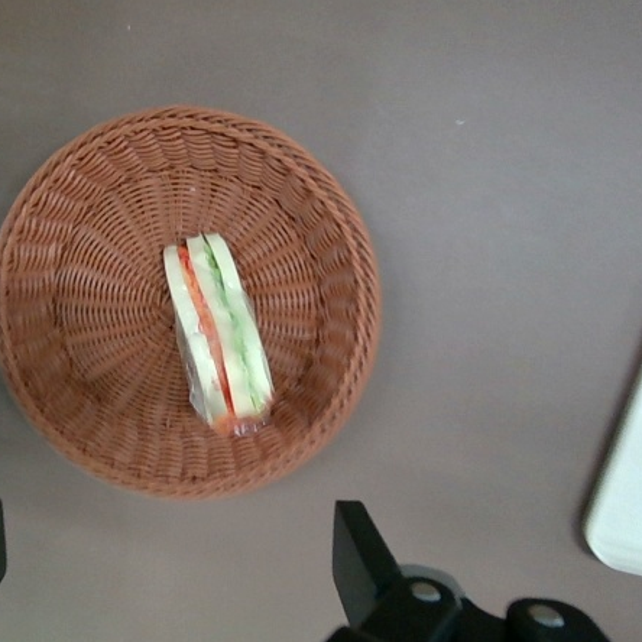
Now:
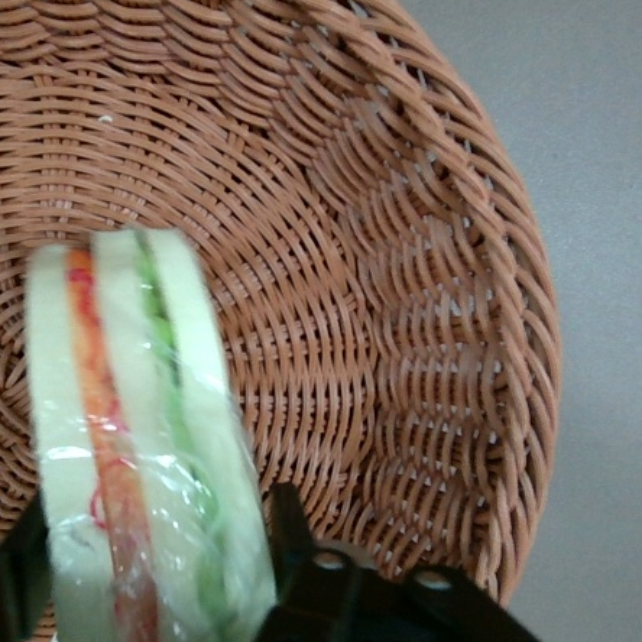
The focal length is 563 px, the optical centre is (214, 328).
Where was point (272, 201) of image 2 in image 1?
[265, 216]
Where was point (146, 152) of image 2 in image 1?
[210, 202]
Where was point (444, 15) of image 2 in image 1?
[333, 125]
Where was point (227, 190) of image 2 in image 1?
[245, 213]
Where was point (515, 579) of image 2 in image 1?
[372, 356]
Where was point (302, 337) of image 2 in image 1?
[283, 272]
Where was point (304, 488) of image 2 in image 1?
[292, 339]
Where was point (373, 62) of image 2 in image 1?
[290, 166]
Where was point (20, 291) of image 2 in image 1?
[163, 264]
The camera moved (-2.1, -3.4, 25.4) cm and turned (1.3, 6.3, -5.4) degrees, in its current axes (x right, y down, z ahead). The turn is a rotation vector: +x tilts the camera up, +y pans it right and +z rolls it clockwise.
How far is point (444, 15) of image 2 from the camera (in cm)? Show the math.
Match in image 1: (333, 125)
Lens distortion: small
With the camera's turn undone = (333, 125) rotated by (-1.3, -6.3, 5.4) degrees = (286, 152)
Disparity in x = 286 - 444 = -158 px
Pixels from centre = 286 - 214 = 72 px
Depth = (focal length * move right - pixels from centre * move ahead) / disparity = (563 * (-2.1) - 72 * 25.4) / (-158) = (-1182.3 - 1828.8) / (-158) = -3011.1 / (-158) = 19.1 cm
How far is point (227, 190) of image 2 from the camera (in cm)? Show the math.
Match in image 1: (245, 213)
Lens distortion: small
With the camera's turn undone = (245, 213) rotated by (-1.3, -6.3, 5.4) degrees = (193, 227)
Disparity in y = 227 - 190 = 37 px
Pixels from centre = 227 - 328 = -101 px
Depth = (focal length * move down - pixels from centre * move ahead) / disparity = (563 * (-3.4) - (-101) * 25.4) / 37 = (-1914.2 - (-2565.4)) / 37 = 651.2 / 37 = 17.6 cm
